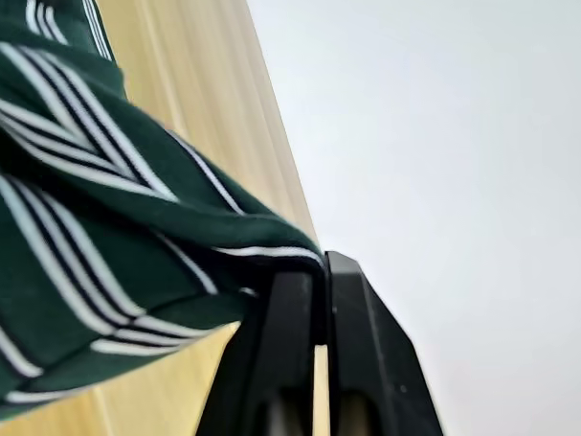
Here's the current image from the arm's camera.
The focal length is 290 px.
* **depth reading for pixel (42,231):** 7.7 centimetres
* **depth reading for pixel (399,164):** 52.1 centimetres
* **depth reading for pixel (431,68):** 48.8 centimetres
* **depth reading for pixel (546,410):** 50.2 centimetres
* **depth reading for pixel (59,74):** 8.4 centimetres
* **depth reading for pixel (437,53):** 48.3 centimetres
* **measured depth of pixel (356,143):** 53.9 centimetres
